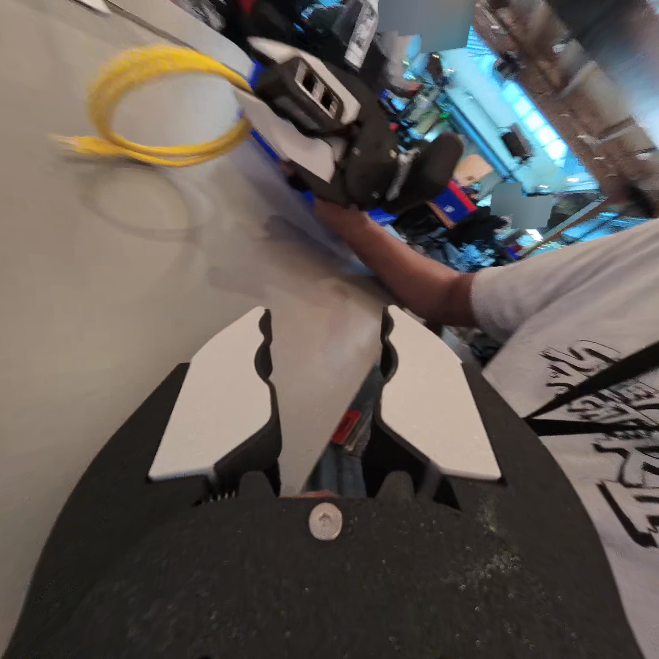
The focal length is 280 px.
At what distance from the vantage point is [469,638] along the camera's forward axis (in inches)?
1.47

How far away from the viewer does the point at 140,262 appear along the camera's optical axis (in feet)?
0.657

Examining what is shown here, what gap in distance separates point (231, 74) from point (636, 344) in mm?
396

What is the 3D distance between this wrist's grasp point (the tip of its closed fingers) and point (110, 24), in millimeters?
509

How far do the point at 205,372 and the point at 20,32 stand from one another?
393 millimetres

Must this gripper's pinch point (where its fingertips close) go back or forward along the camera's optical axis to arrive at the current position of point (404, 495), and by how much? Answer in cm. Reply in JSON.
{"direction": "back", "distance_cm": 8.7}

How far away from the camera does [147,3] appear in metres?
0.463

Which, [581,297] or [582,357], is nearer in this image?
[582,357]

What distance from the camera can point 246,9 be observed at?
2041 millimetres

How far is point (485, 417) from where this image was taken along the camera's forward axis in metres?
0.072

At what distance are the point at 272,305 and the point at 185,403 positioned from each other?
7.77 inches

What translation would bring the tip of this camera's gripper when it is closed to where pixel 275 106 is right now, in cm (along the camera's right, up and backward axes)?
(-4.0, 16.0, -6.8)

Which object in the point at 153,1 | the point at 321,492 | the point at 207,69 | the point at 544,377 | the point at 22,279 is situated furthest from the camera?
the point at 153,1

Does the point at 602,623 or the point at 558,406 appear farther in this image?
the point at 558,406

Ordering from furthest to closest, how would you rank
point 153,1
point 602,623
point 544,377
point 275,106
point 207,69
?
1. point 153,1
2. point 544,377
3. point 275,106
4. point 207,69
5. point 602,623

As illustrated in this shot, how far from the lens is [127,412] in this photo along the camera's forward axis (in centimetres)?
14.8

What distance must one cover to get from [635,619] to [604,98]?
679.1 centimetres

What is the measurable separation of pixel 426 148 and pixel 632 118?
6.596 m

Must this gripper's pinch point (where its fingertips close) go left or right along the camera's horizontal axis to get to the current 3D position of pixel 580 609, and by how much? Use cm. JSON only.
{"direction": "right", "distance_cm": 4.0}

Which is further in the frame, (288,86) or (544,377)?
(544,377)

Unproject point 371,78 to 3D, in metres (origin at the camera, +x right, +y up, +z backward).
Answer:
(0.293, 1.737, -1.910)

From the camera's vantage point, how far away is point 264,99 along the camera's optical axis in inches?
8.19

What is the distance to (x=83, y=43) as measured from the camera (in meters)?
0.295

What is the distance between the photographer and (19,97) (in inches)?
8.14

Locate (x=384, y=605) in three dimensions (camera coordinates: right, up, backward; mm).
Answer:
(8, -40, -40)

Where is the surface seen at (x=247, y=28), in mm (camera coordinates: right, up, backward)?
(-608, 2245, -2063)

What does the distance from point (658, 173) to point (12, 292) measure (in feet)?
24.024
